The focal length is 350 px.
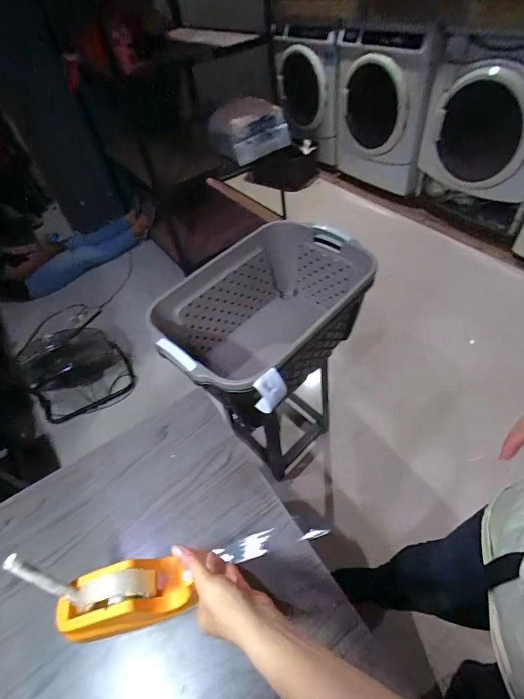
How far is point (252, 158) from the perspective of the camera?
6.794 ft

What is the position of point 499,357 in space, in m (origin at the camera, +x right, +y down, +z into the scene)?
(1.104, 0.035, 1.644)

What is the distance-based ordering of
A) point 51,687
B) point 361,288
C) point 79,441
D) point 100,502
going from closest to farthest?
point 51,687 < point 100,502 < point 361,288 < point 79,441

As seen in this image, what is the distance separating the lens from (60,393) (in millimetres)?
1682

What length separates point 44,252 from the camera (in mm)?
2421

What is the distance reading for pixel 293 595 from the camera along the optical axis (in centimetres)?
49.1

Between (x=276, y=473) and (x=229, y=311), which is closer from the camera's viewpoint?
(x=229, y=311)

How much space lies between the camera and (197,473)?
62.2 cm

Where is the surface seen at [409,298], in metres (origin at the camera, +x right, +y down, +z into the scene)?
(0.870, -0.300, 2.080)

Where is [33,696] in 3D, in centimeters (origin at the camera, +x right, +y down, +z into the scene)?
(-29.7, 45.0, 45.8)

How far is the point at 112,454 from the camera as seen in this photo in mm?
652

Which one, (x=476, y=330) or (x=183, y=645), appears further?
(x=476, y=330)

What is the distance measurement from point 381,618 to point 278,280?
1.041 m

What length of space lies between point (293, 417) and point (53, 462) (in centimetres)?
110.7

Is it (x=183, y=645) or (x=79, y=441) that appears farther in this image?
(x=79, y=441)

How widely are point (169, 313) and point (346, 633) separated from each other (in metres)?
0.745

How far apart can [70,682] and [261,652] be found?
32.4 cm

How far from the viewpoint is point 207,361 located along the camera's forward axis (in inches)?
42.65

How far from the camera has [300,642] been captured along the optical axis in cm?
33.2

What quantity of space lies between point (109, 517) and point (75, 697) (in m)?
0.214

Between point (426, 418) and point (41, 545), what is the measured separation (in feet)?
4.652

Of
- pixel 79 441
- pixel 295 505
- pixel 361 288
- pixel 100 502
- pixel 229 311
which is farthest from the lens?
pixel 79 441

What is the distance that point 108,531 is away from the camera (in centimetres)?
57.0
